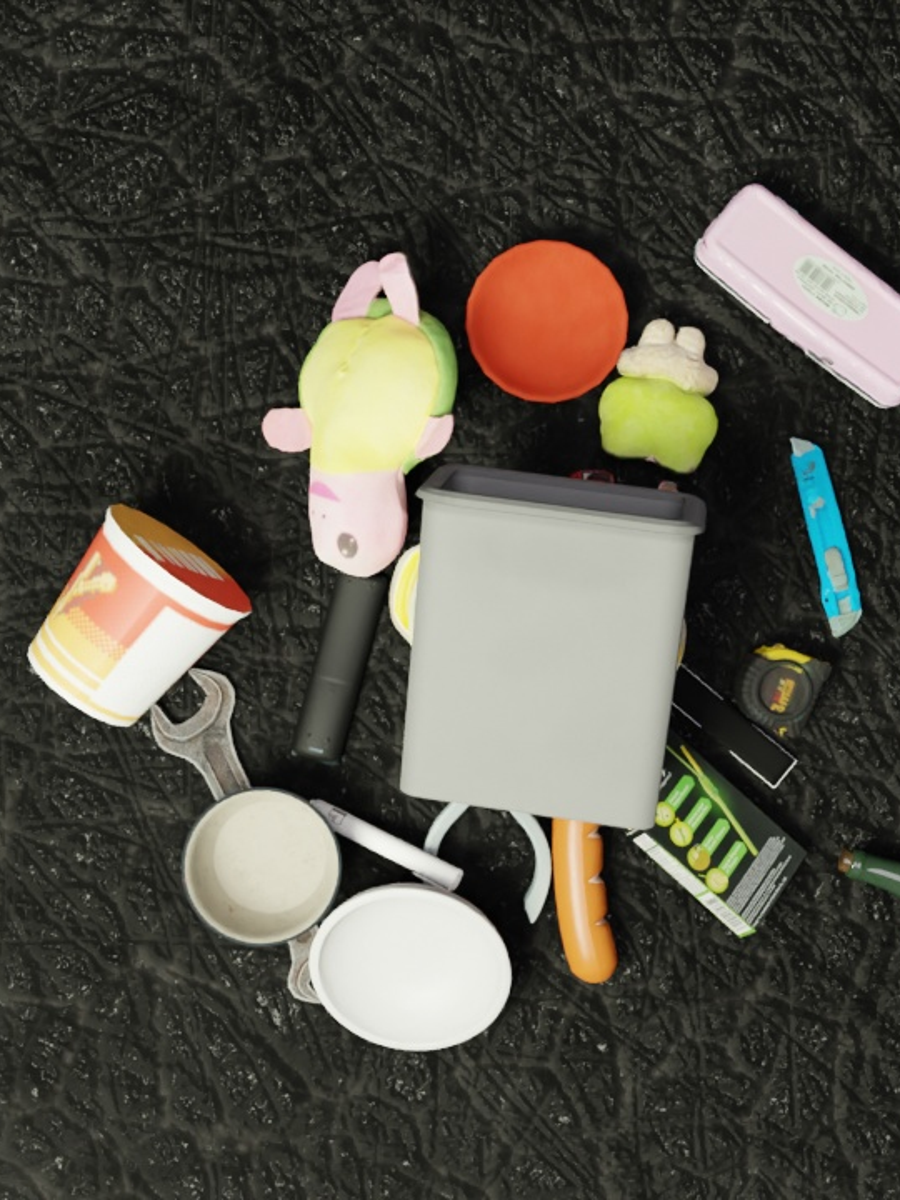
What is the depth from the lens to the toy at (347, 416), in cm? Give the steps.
Edges: (401, 254), (361, 577)
Physical size across the line of sight ≈ 24.2 cm
Size in the image = √((401 − 361)² + (577 − 254)²) = 325 px
Focal length ≈ 1530 px
Depth = focal length × physical size ÷ size in the image = 1530 × 24.2 ÷ 325 = 113.9 cm
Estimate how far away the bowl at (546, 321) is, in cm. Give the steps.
Edges: (464, 321), (628, 321)
Physical size across the line of sight ≈ 12.5 cm
Size in the image = 628 − 464 = 164 px
Depth = focal length × physical size ÷ size in the image = 1530 × 12.5 ÷ 164 = 116.6 cm
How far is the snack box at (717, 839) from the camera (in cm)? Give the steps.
Edges: (665, 755), (796, 873)
Physical size across the line of sight ≈ 13.4 cm
Size in the image = √((796 − 665)² + (873 − 755)²) = 176 px
Depth = focal length × physical size ÷ size in the image = 1530 × 13.4 ÷ 176 = 116.5 cm
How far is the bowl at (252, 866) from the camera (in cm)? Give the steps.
Edges: (181, 866), (341, 866)
Physical size across the line of sight ≈ 11.9 cm
Size in the image = 341 − 181 = 160 px
Depth = focal length × physical size ÷ size in the image = 1530 × 11.9 ÷ 160 = 113.8 cm
